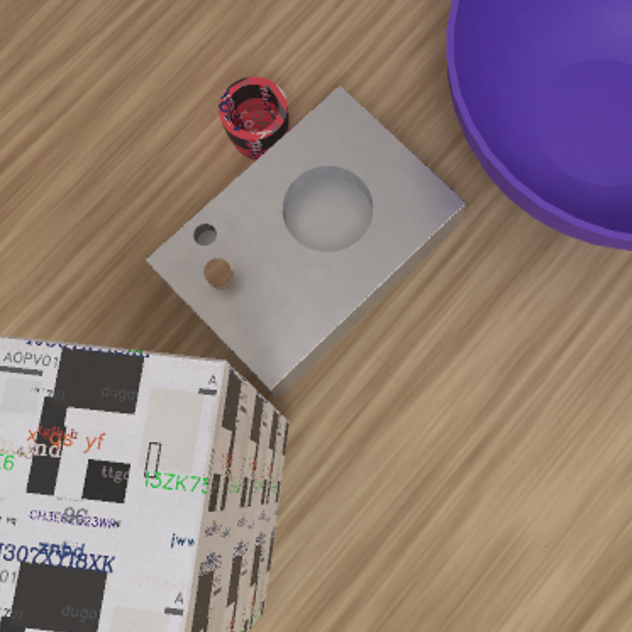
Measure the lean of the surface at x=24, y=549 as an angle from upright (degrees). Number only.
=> 90
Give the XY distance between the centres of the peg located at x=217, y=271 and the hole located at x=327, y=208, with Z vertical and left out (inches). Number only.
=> 2
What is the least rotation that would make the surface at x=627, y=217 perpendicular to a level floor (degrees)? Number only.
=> 50
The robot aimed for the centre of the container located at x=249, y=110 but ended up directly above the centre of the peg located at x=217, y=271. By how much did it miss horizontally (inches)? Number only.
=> 3
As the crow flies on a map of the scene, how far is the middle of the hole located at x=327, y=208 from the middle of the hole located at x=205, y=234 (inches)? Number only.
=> 2
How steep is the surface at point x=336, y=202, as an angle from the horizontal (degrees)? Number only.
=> 0
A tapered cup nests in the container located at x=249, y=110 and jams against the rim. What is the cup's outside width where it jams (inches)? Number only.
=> 1
